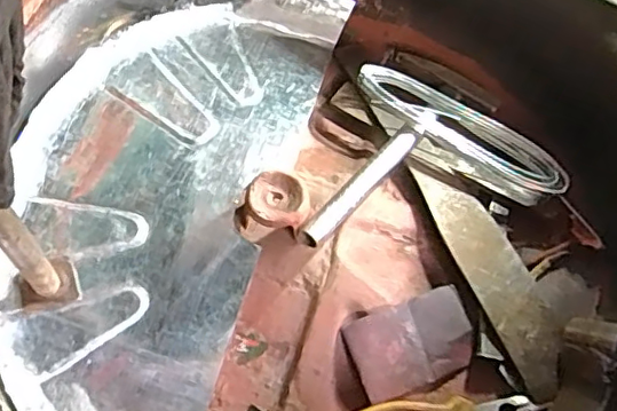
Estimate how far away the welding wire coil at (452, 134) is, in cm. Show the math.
Opposite edges: (359, 72), (564, 194)
Physical size ≈ 24.0 cm
Apparent size = √((564 - 359)² + (194 - 72)²) = 239 px
Focal length ≈ 650 px
Distance = focal length · physical size / apparent size = 650 · 24.0 / 239 = 65.3 cm
